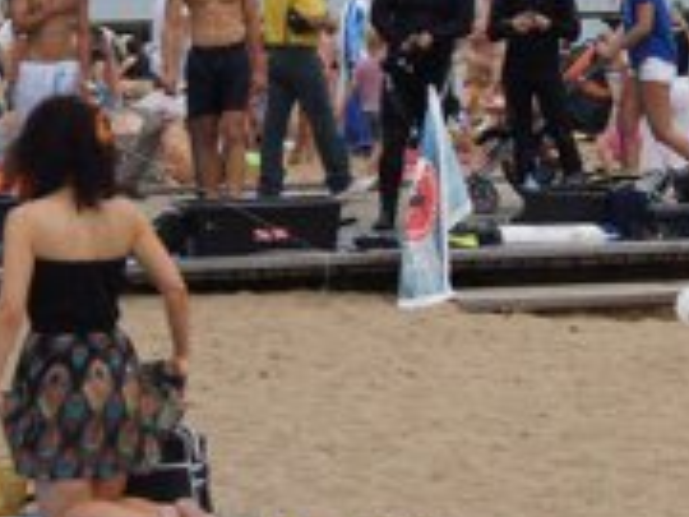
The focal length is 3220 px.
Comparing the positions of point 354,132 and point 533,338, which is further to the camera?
point 354,132

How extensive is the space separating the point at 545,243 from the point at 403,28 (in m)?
1.90

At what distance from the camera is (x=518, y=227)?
16.8 metres

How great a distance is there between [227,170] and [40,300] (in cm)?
881

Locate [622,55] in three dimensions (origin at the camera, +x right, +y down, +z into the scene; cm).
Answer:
(173, -126, 2006)

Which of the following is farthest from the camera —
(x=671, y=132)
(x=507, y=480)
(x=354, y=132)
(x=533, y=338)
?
(x=354, y=132)

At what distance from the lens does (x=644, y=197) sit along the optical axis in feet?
56.0

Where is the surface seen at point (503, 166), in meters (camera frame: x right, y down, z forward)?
(1.01, -0.58, 20.43)

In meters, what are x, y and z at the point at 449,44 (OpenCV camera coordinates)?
(0.58, -1.17, 17.59)

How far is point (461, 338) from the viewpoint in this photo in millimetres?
14780

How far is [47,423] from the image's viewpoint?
9.72m

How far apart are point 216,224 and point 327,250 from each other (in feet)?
1.96

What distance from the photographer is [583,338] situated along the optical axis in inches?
581

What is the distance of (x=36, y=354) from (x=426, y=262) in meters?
6.14

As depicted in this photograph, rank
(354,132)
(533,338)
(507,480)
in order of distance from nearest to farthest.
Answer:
(507,480)
(533,338)
(354,132)

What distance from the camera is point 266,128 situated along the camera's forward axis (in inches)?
717

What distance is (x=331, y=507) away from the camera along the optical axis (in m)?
10.7

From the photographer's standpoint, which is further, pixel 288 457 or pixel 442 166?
pixel 442 166

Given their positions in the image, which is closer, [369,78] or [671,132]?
[671,132]

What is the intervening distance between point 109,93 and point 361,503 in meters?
14.0

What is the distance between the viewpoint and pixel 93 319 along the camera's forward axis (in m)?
9.72

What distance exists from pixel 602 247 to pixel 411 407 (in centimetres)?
359

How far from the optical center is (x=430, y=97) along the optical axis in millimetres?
16016
